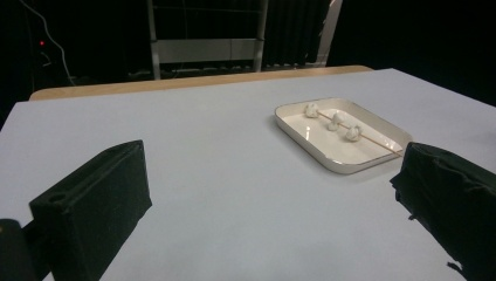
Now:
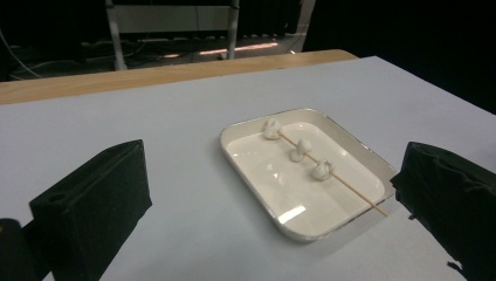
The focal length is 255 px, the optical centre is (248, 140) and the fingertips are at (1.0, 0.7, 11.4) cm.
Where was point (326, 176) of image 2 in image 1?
[357, 136]
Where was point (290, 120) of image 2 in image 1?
[324, 107]
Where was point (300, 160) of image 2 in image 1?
[335, 130]
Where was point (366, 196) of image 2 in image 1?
[389, 147]
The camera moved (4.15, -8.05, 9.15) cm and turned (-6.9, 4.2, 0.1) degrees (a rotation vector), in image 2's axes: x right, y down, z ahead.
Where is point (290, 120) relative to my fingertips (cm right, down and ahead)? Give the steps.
In image 1: (324, 107)
Lens distortion: small
With the camera's turn undone = (324, 107) rotated by (6.9, -4.2, -0.1) degrees = (305, 76)
Disparity in y = 76 - 120 = -44 px
Pixels from centre = 76 - 140 = -64 px
Depth = (focal length * move down - pixels from centre * move ahead) / disparity = (255 * (-8.05) - (-64) * 9.15) / (-44) = (-2052.75 - (-585.6)) / (-44) = -1467.15 / (-44) = 33.3 cm
Right of the camera = (x - centre x) * depth / focal length = (290 - 248) * 33.3 / 255 = 5.5 cm
Down from the camera = (y - centre y) * depth / focal length = (120 - 140) * 33.3 / 255 = -2.6 cm
Offset = (right, down, depth) - fingertips = (5.5, -2.6, 33.3) - (1.0, 0.7, 11.4) = (4.5, -3.3, 21.9) cm
Between the fingers? no
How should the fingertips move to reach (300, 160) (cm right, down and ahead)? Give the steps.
In image 1: (335, 130)
Lens distortion: small
With the camera's turn undone = (335, 130) rotated by (6.9, -4.2, -0.1) degrees = (315, 99)
Disparity in y = 99 - 160 = -61 px
Pixels from centre = 99 - 140 = -41 px
Depth = (focal length * move down - pixels from centre * move ahead) / disparity = (255 * (-8.05) - (-41) * 9.15) / (-61) = (-2052.75 - (-375.15)) / (-61) = -1677.6 / (-61) = 27.5 cm
Right of the camera = (x - centre x) * depth / focal length = (300 - 248) * 27.5 / 255 = 5.6 cm
Down from the camera = (y - centre y) * depth / focal length = (160 - 140) * 27.5 / 255 = 2.2 cm
Offset = (right, down, depth) - fingertips = (5.6, 2.2, 27.5) - (1.0, 0.7, 11.4) = (4.6, 1.5, 16.1) cm
Between the fingers? no
